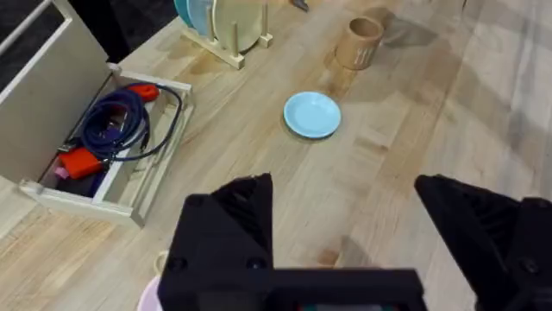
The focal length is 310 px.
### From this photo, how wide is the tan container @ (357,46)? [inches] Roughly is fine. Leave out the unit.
2

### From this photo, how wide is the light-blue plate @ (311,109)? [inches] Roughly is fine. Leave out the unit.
3

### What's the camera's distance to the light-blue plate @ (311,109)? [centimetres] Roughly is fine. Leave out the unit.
45

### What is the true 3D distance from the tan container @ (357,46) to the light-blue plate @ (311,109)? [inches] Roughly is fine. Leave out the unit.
5

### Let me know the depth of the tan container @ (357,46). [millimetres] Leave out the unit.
461

